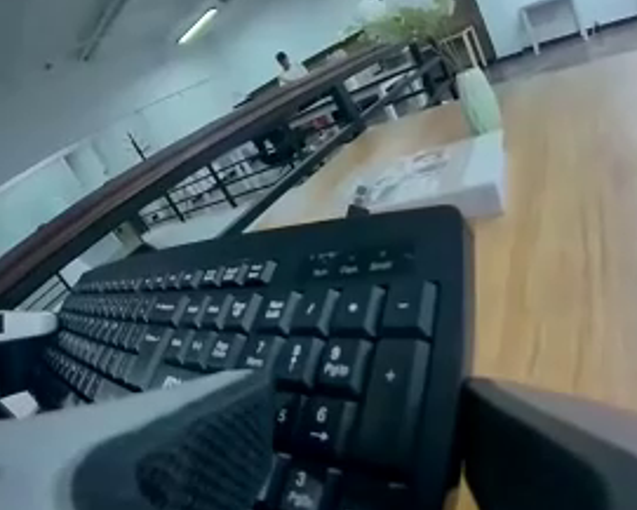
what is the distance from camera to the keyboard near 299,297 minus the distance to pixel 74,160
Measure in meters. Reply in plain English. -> Just about -4.57 m.
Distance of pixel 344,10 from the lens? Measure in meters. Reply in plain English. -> It's about 5.10 m away.
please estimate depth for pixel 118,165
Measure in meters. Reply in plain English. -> That's 5.08 m.
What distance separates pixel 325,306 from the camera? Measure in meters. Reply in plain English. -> 0.12 m.
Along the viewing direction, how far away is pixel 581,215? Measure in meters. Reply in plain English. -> Estimated at 0.28 m.
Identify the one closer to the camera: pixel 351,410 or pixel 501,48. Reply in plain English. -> Pixel 351,410 is nearer the lens.
